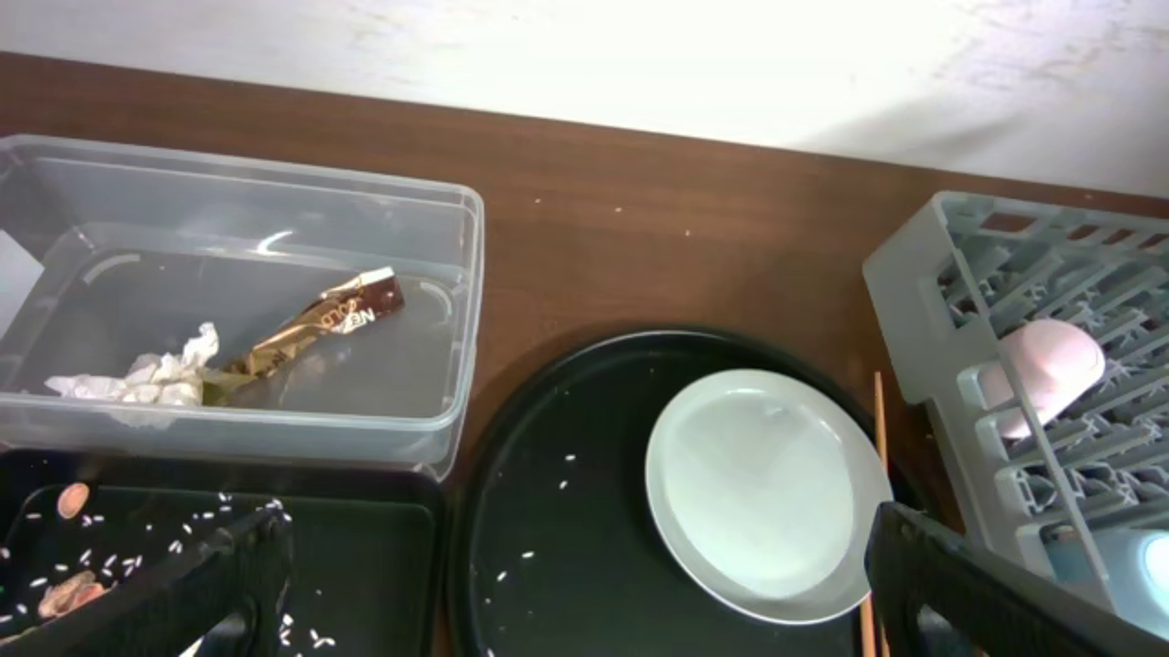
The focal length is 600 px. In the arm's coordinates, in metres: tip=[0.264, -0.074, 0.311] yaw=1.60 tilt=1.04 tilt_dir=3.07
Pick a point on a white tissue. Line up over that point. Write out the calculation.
White tissue: at (165, 376)
Where the gripper would land: below the picture
Error right in the picture ~ -0.223 m
Error up in the picture ~ 0.155 m
Picture right, in the arm's axes = (cos(yaw), sin(yaw)) = (cos(1.60), sin(1.60)) = (-0.029, 1.000)
Picture up, in the arm's axes = (-sin(yaw), cos(yaw)) = (-1.000, -0.029)
Move = error right * picture right + error up * picture up = -0.223 * (-0.029, 1.000) + 0.155 * (-1.000, -0.029) = (-0.149, -0.227) m
Goal = tip + move = (0.264, -0.074) + (-0.149, -0.227) = (0.115, -0.301) m
Length of the move = sqrt((-0.149)**2 + (-0.227)**2) = 0.272 m
Lined up to begin with (within 0.02 m)? 0.272 >= 0.02, so no
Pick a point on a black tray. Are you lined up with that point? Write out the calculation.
Black tray: at (598, 595)
Where the gripper would land: below the picture
Error right in the picture ~ 0.066 m
Error up in the picture ~ 0.042 m
Picture right, in the arm's axes = (cos(yaw), sin(yaw)) = (cos(1.60), sin(1.60)) = (-0.029, 1.000)
Picture up, in the arm's axes = (-sin(yaw), cos(yaw)) = (-1.000, -0.029)
Move = error right * picture right + error up * picture up = 0.066 * (-0.029, 1.000) + 0.042 * (-1.000, -0.029) = (-0.044, 0.065) m
Goal = tip + move = (0.264, -0.074) + (-0.044, 0.065) = (0.220, -0.009) m
Length of the move = sqrt((-0.044)**2 + 0.065**2) = 0.078 m
Lined up (within 0.02 m)? 0.078 >= 0.02, so no
